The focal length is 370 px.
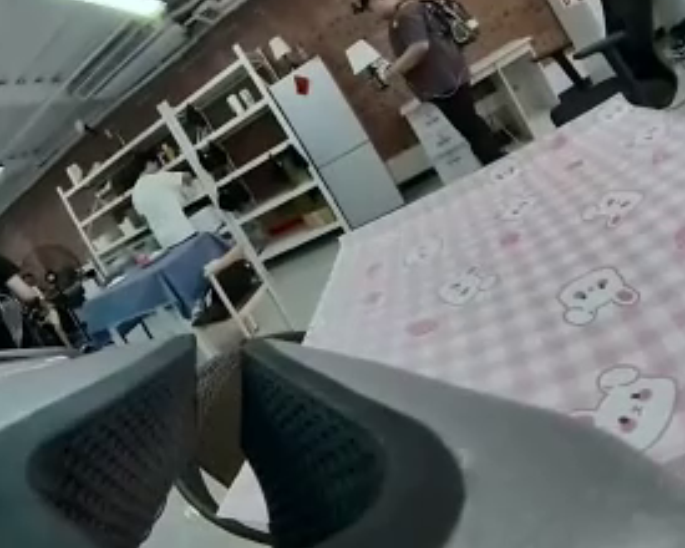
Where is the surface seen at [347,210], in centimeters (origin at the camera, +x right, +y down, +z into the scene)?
(5.4, -54.1, 332.2)

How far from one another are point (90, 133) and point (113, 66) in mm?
941

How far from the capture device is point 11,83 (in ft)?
7.258

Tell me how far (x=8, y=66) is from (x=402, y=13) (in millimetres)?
3208

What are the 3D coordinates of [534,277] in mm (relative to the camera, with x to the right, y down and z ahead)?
(249, 14, 509)

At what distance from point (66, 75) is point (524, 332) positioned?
14.080 feet

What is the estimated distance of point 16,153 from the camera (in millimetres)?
3429

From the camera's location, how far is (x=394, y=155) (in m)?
3.622

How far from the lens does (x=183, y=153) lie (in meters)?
3.215

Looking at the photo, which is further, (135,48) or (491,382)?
(135,48)

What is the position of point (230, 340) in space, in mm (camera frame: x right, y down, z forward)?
(-581, 373, 2025)

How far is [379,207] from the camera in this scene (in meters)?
3.283

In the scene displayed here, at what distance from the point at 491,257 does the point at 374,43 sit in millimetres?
3279

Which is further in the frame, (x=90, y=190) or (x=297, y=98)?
(x=90, y=190)

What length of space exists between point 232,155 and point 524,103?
2838mm

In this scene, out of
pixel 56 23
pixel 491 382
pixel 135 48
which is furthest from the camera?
pixel 135 48

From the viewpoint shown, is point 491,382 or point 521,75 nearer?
point 491,382

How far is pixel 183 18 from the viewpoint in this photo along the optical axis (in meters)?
2.769

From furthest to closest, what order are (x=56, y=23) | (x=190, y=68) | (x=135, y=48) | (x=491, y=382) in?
(x=190, y=68) > (x=135, y=48) > (x=56, y=23) > (x=491, y=382)

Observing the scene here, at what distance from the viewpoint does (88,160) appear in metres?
3.862

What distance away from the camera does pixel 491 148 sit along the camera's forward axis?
2.571 meters

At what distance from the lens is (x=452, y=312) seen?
1.796 feet

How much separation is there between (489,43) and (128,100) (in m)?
3.984
